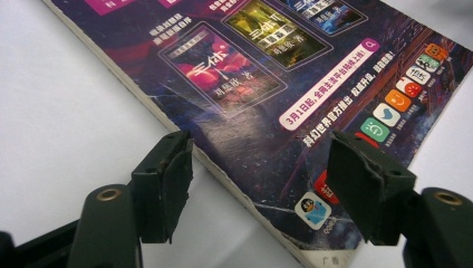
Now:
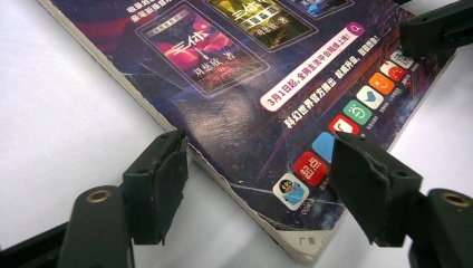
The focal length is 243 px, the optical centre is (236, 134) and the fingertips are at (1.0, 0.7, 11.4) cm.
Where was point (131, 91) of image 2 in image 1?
[155, 112]
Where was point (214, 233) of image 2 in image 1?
[237, 252]
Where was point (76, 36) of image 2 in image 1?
[104, 60]
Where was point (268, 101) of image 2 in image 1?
[286, 120]
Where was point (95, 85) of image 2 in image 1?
[122, 107]
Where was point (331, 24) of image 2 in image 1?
[346, 40]
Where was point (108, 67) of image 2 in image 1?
[134, 90]
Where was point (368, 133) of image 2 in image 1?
[388, 150]
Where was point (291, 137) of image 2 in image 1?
[311, 156]
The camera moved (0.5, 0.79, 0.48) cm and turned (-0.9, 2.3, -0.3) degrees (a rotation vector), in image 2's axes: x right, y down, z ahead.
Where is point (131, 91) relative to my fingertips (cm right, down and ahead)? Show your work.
In image 1: (155, 112)
Lens distortion: small, but the shift is too small to rely on once the turn is undone
Estimated depth ≈ 11.8 cm
Right of the camera = (x - centre x) * depth / focal length = (131 - 236) * 11.8 / 243 = -5.1 cm
Down from the camera = (y - centre y) * depth / focal length = (91 - 134) * 11.8 / 243 = -2.1 cm
Offset = (right, down, depth) - fingertips = (-5.1, -2.1, 11.8) - (1.0, 0.7, 11.4) = (-6.1, -2.8, 0.4) cm
If I closed now, would that point be between the fingertips? no
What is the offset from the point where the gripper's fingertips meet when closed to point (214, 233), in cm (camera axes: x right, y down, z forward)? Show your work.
In image 1: (237, 252)
Lens distortion: small
Without the rotation = (237, 252) rotated by (0.9, -2.3, 0.3) degrees = (227, 247)
Parallax in y = 247 - 233 = 14 px
Pixels from centre = 247 - 134 = 113 px
Depth = (focal length * move down - pixels from centre * move ahead) / parallax = (243 * 0.79 - 113 * 0.48) / 14 = (191.97 - 54.24) / 14 = 137.73 / 14 = 9.8 cm
Right of the camera = (x - centre x) * depth / focal length = (214 - 236) * 9.8 / 243 = -0.9 cm
Down from the camera = (y - centre y) * depth / focal length = (233 - 134) * 9.8 / 243 = 4.0 cm
Offset = (right, down, depth) - fingertips = (-0.9, 4.0, 9.8) - (1.0, 0.7, 11.4) = (-1.9, 3.3, -1.6) cm
If I closed now, would that point be between the fingertips? no
